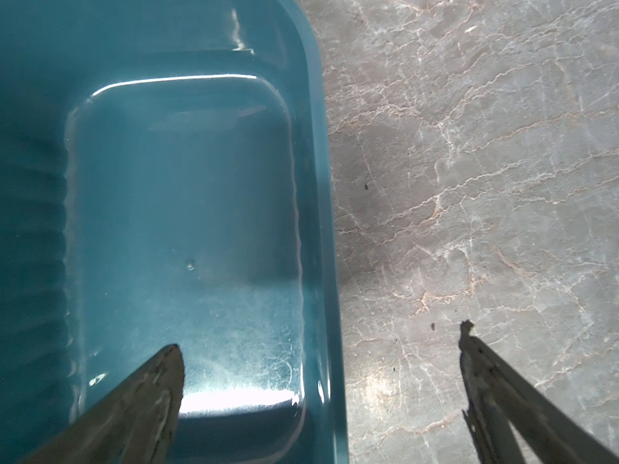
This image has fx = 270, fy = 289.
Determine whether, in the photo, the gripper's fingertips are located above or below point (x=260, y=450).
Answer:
above
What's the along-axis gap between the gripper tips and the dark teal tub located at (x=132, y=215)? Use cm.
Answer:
8.5
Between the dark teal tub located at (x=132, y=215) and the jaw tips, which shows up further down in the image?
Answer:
the jaw tips
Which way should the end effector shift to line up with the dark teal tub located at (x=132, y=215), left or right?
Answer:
left
